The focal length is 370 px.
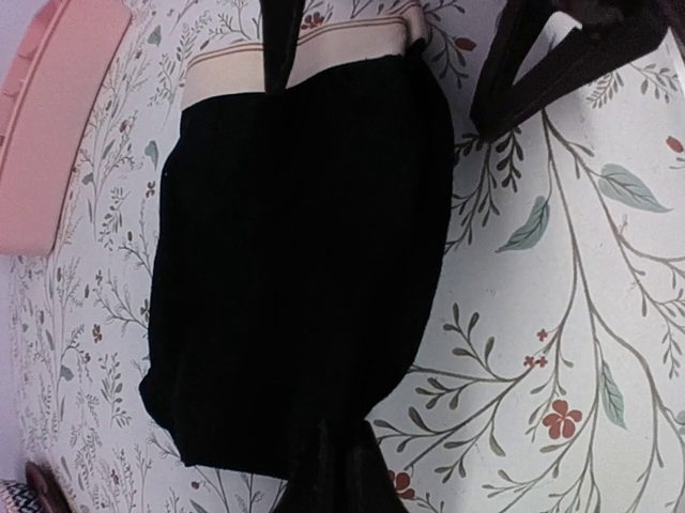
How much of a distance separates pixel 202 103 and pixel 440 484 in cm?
22.2

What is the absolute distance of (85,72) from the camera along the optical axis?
272 mm

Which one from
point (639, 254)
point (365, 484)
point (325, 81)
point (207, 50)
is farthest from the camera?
point (207, 50)

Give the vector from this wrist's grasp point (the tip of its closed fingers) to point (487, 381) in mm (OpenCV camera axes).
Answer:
(57, -1, 34)

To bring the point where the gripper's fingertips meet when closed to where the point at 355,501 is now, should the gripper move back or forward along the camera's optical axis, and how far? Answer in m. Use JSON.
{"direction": "back", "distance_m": 0.035}

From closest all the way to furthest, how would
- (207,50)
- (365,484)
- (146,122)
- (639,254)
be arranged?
(365,484)
(639,254)
(207,50)
(146,122)

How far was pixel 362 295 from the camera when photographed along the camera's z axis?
0.151 metres

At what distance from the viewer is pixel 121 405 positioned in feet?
0.742

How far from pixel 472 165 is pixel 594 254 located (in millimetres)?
61

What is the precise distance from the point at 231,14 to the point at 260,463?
0.936 feet

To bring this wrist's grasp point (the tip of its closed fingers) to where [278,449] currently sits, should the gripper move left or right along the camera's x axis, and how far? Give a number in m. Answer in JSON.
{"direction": "left", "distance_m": 0.031}

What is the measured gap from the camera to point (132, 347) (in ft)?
0.730

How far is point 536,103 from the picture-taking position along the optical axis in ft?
0.336

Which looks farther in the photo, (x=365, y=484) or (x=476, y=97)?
(x=476, y=97)

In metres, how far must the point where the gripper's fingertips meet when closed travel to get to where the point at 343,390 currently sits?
0.057

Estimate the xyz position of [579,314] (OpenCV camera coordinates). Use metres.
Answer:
(0.090, 0.024, 0.116)

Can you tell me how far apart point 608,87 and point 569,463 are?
0.156m

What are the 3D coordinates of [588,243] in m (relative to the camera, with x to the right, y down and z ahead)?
(0.094, -0.003, 0.117)

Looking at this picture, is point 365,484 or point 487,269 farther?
point 487,269

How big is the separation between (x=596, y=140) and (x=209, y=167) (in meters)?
0.183

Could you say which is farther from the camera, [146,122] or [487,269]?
[146,122]

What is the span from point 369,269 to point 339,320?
25 millimetres

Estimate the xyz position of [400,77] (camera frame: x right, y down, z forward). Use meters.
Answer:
(0.027, -0.077, 0.148)

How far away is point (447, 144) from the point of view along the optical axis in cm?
14.4

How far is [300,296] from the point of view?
16.4 cm

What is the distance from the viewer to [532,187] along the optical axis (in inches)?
5.04

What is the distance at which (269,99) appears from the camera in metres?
0.174
